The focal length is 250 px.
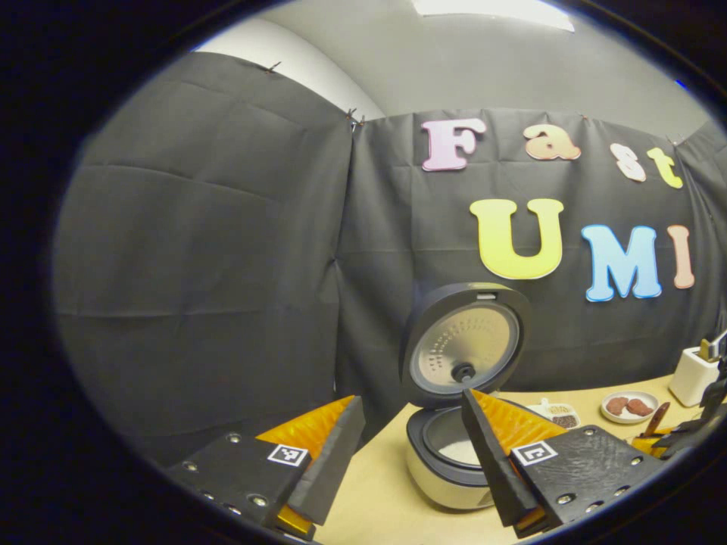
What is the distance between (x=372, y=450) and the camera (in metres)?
0.392

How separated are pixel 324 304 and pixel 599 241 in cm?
106.9

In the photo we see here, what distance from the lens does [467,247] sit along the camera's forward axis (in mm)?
767

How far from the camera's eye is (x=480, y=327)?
0.339m

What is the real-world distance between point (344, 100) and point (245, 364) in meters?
2.347

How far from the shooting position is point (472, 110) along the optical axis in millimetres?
837

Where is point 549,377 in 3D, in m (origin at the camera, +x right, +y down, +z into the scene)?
(0.627, 0.429, 0.584)

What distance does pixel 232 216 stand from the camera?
0.640 m

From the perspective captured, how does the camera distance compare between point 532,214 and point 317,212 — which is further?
point 317,212

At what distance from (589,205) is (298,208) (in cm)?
109.6

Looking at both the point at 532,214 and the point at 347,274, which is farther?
the point at 347,274

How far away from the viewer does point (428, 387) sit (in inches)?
14.21

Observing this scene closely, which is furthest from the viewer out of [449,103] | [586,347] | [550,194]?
[449,103]

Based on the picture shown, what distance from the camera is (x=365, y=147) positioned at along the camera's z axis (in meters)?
1.038

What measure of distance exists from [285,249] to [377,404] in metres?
0.780

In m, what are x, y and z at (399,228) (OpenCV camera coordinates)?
(0.131, -0.186, 0.886)

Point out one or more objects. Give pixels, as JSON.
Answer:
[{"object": "spoon", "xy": [655, 418]}, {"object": "cooker", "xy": [449, 462]}]

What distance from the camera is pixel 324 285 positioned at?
2.985 ft
